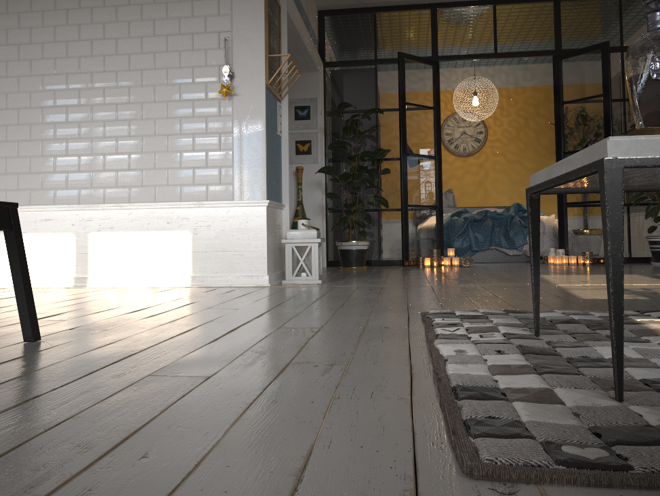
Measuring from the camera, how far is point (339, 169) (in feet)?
22.6

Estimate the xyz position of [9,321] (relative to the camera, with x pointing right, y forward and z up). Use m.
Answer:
(-1.33, 2.50, -0.30)

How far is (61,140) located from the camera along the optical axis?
4.32 meters

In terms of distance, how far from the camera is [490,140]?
9.26 metres

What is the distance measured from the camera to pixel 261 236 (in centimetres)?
417

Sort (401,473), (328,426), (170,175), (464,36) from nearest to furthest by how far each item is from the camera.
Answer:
1. (401,473)
2. (328,426)
3. (170,175)
4. (464,36)

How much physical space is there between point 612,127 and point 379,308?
4558 millimetres

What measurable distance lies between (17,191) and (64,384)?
11.4 ft

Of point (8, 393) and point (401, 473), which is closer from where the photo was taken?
point (401, 473)

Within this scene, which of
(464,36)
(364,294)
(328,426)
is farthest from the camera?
(464,36)

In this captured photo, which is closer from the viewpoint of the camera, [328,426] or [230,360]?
[328,426]

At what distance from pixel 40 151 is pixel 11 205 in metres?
2.72

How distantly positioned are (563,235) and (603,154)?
5.80 m

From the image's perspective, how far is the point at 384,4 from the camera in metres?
6.74

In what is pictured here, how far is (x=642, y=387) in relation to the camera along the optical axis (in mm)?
1223

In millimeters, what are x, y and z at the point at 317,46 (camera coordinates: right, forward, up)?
(-145, 6807, 2327)

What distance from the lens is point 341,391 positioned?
4.19ft

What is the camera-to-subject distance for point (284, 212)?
15.5 ft

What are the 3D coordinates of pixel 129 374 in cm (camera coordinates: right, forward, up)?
(-49, 150, -31)

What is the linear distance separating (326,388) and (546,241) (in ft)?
20.3

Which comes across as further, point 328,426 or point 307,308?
point 307,308

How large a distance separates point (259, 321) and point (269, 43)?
2.57 m

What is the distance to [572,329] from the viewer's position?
195cm
